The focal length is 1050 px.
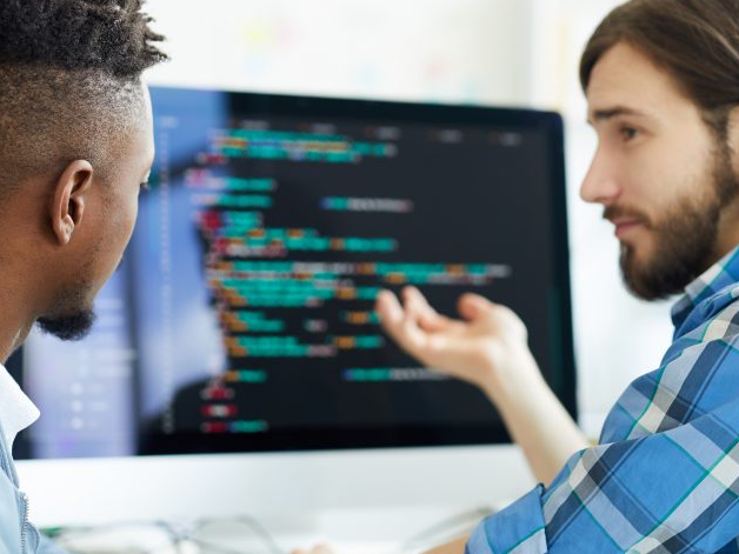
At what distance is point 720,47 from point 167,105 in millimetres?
607

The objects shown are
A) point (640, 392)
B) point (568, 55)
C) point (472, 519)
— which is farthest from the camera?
point (568, 55)

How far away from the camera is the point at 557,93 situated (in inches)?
129

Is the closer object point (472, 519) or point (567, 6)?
point (472, 519)

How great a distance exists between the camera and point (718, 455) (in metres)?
0.79

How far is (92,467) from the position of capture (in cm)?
117

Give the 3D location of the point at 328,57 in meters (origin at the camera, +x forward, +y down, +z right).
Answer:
(3.52, -0.74, -0.14)

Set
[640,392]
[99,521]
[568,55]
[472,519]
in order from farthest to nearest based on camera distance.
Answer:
[568,55], [472,519], [99,521], [640,392]

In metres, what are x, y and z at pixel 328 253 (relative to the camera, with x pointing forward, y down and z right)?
(1.26, -0.03, -0.05)

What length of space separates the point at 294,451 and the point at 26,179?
0.60 meters

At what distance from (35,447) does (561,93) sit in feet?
8.08

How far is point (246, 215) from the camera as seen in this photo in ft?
4.03

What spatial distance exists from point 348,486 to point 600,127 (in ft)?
1.68

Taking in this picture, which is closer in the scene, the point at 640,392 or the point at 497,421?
the point at 640,392

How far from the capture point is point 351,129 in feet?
4.19

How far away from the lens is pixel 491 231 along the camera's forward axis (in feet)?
4.40

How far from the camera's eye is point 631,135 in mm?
1133

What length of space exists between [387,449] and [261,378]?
180mm

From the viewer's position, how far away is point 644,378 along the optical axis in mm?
848

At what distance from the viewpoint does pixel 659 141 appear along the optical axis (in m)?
1.10

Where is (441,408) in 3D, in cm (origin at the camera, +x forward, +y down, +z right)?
(130, 16, 9)

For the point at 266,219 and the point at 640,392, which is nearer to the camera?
the point at 640,392

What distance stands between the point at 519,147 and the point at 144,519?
65cm
